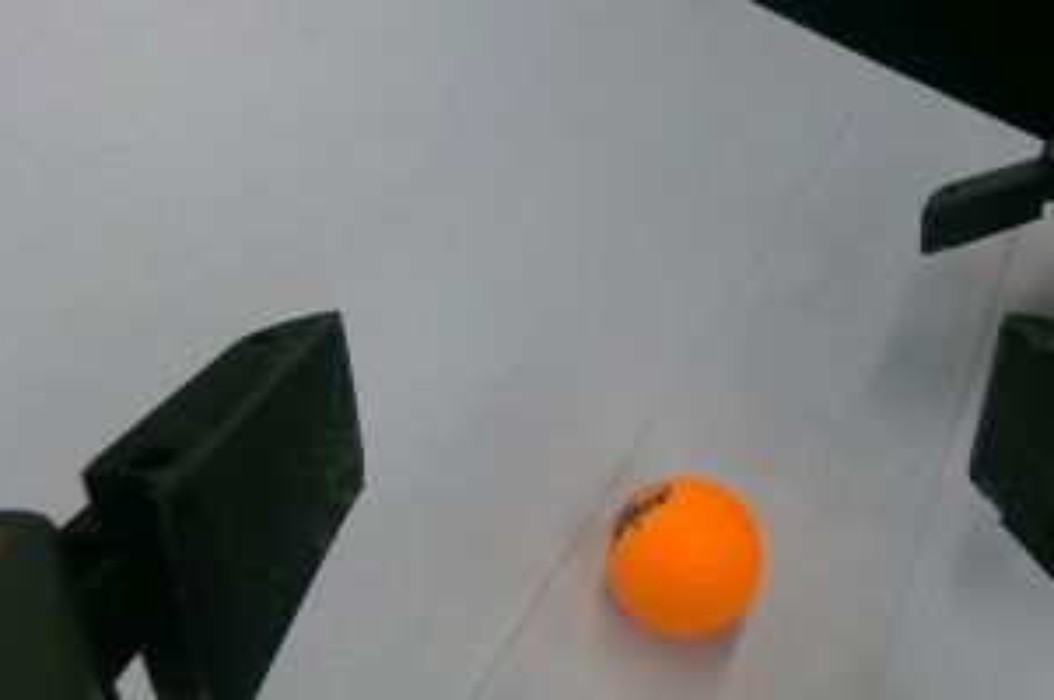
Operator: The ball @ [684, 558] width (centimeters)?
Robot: 3.8 centimeters
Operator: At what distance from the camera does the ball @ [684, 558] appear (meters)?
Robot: 0.179 meters
